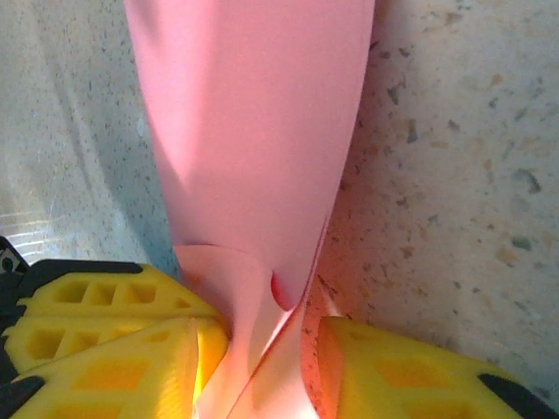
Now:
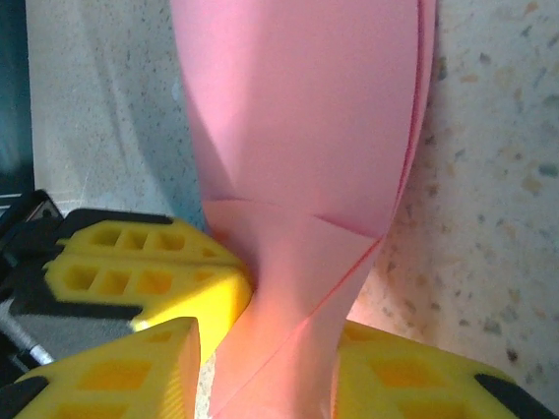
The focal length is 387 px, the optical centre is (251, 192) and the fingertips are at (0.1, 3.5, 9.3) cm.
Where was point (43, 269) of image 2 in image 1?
[3, 336]
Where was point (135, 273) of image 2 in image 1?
[104, 334]
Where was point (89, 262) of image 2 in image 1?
[53, 324]
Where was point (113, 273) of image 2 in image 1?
[81, 336]
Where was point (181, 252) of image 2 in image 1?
[153, 304]
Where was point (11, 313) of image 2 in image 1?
out of view
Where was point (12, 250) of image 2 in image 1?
out of view
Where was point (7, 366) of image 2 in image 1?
out of view
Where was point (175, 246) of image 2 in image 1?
[146, 298]
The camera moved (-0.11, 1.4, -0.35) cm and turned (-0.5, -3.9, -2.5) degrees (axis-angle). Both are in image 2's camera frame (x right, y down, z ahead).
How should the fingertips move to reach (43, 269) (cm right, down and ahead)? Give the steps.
Match in image 1: (3, 336)
Lens distortion: small
Corrected for the turn = (3, 336) rotated by (0.5, 3.9, 2.5) degrees = (34, 317)
Shift in y = 317 - 269 = 48 px
Pixels from centre = 317 - 192 = 125 px
Depth = (focal length * move down - pixels from centre * move ahead) / shift = (387 * 1.4 - 125 * (-0.35)) / 48 = (541.8 - (-43.75)) / 48 = 585.55 / 48 = 12.2 cm
Right of the camera = (x - centre x) * depth / focal length = (43 - 251) * 12.2 / 387 = -6.6 cm
Down from the camera = (y - centre y) * depth / focal length = (269 - 192) * 12.2 / 387 = 2.4 cm
From the fingertips = (right, down, depth) - fingertips = (-6.6, 2.4, 12.2) - (0.1, 3.5, 9.3) = (-6.7, -1.1, 2.9) cm
Between the fingers? no
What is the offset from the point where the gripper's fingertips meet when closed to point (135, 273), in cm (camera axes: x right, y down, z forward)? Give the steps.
Match in image 1: (104, 334)
Lens distortion: small
Corrected for the turn = (104, 334) rotated by (0.5, 3.9, 2.5) degrees = (128, 321)
Shift in y = 321 - 273 = 48 px
Pixels from centre = 321 - 192 = 129 px
Depth = (focal length * move down - pixels from centre * move ahead) / shift = (387 * 1.4 - 129 * (-0.35)) / 48 = (541.8 - (-45.15)) / 48 = 586.95 / 48 = 12.2 cm
Right of the camera = (x - centre x) * depth / focal length = (135 - 251) * 12.2 / 387 = -3.7 cm
Down from the camera = (y - centre y) * depth / focal length = (273 - 192) * 12.2 / 387 = 2.6 cm
From the fingertips = (right, down, depth) - fingertips = (-3.7, 2.6, 12.2) - (0.1, 3.5, 9.3) = (-3.8, -0.9, 2.9) cm
Between the fingers? no
